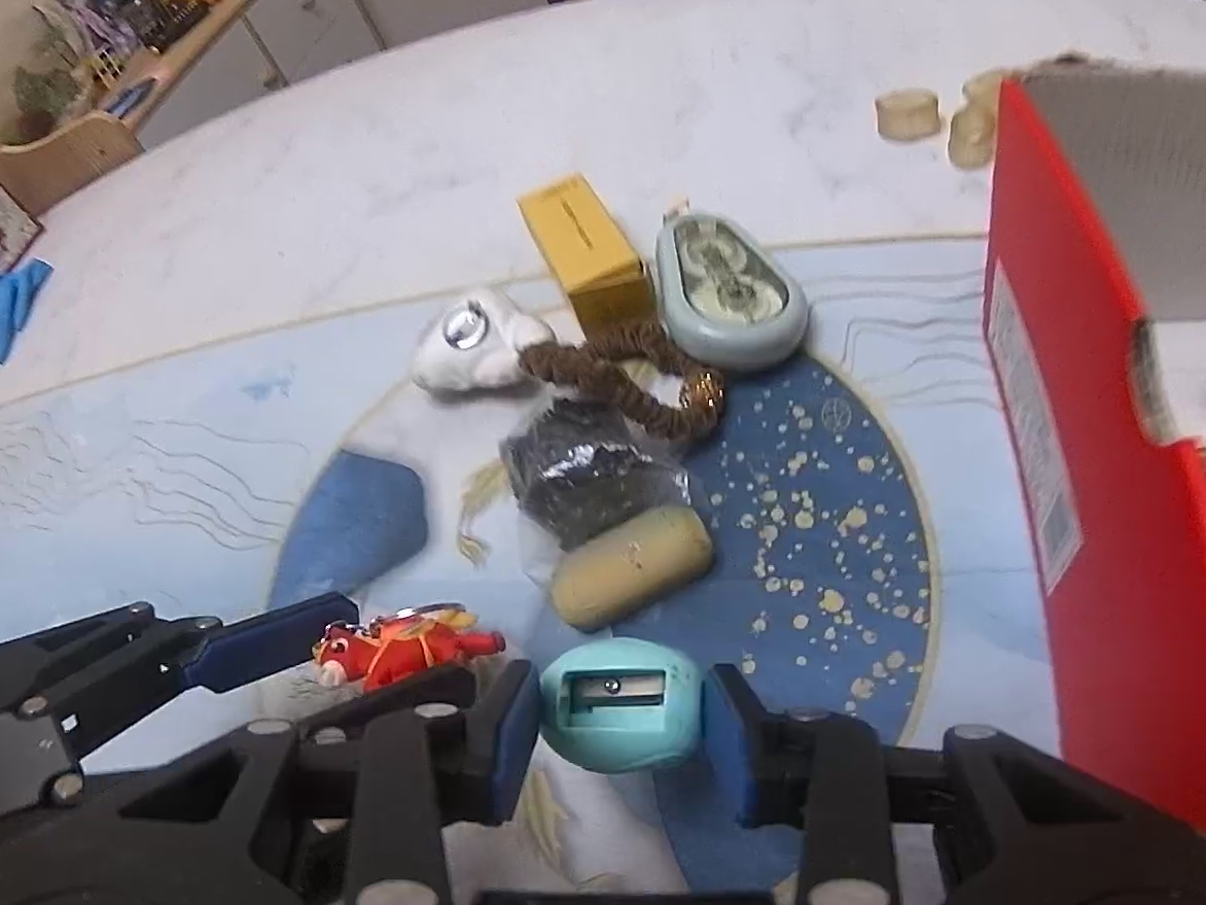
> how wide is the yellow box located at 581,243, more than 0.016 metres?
yes
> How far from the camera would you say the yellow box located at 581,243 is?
29.1 centimetres
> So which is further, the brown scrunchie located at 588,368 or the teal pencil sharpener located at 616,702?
the brown scrunchie
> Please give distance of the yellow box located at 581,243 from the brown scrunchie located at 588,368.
7.6 centimetres
